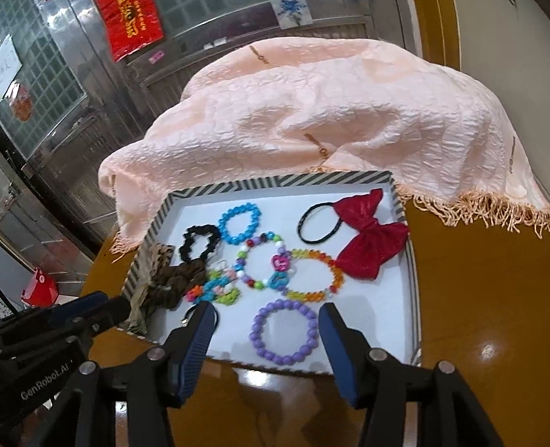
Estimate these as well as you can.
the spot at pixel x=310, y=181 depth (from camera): 309 mm
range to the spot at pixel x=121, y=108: 580 mm
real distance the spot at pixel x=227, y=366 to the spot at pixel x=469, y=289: 267 mm
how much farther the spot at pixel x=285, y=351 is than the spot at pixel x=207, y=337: 107 mm
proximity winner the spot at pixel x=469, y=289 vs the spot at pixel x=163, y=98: The spot at pixel x=469, y=289
